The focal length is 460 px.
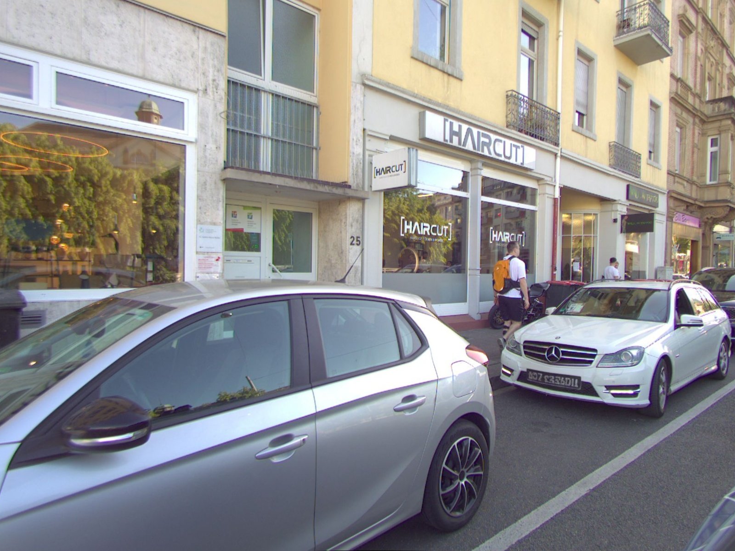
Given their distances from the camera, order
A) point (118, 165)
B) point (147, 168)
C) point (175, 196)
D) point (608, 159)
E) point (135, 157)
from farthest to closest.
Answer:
point (608, 159) → point (118, 165) → point (135, 157) → point (147, 168) → point (175, 196)

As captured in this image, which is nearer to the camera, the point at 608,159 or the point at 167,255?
the point at 167,255

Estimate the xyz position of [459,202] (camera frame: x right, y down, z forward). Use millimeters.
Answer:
(2052, -1567, 10147)

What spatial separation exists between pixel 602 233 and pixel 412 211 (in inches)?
256

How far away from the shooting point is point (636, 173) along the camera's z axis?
50.6 ft

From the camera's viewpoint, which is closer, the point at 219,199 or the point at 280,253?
the point at 219,199

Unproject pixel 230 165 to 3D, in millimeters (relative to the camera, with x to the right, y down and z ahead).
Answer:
(-2074, -1618, 6928)

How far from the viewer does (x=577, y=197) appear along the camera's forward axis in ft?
50.0

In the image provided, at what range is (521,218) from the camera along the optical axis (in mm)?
12027

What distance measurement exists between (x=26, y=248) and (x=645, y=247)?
19350mm

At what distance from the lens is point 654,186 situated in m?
16.9

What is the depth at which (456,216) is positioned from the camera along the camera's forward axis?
33.3 ft

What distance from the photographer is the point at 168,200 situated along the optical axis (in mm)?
7185

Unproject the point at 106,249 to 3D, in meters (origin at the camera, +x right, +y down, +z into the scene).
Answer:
(-6.01, -0.59, 10.55)

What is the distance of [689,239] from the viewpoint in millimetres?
21423

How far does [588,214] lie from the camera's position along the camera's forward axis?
57.4 feet

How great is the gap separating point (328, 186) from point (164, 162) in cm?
268

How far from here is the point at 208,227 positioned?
6176 mm

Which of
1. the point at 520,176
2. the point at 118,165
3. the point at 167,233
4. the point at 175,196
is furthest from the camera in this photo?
the point at 520,176

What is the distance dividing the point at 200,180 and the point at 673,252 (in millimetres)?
19188

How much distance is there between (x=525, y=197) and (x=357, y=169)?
19.2ft

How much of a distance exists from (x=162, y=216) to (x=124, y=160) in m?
2.91

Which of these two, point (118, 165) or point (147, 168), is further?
point (118, 165)
